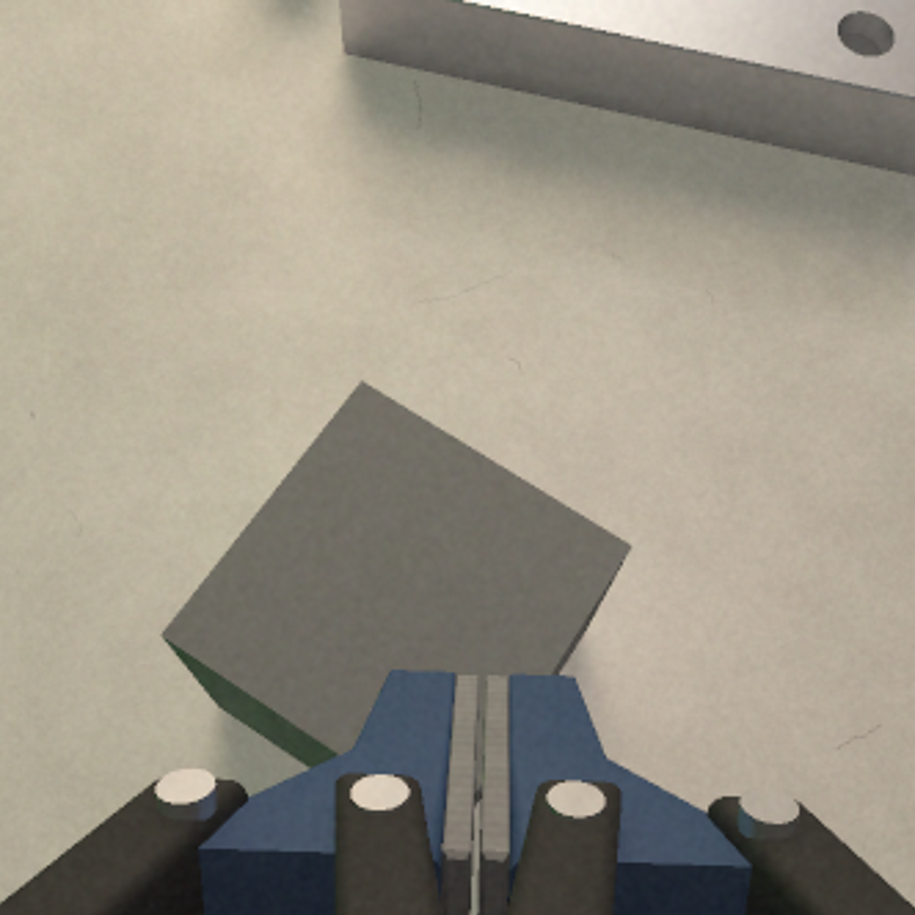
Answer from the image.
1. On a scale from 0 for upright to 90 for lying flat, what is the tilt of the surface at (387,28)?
approximately 0°
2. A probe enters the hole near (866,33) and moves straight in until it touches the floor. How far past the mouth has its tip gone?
approximately 0.006 metres
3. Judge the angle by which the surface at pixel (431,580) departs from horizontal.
approximately 0°
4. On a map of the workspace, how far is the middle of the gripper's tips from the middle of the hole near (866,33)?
approximately 0.170 metres
